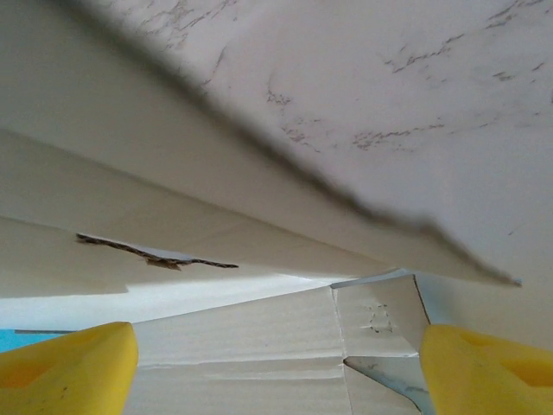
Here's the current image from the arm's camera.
the creased card panel near x=260, y=328 distance from viewpoint:
0.14m
the surface at x=429, y=294 distance from viewpoint:
0.10m
the surface at x=448, y=347 distance from viewpoint:
0.08m
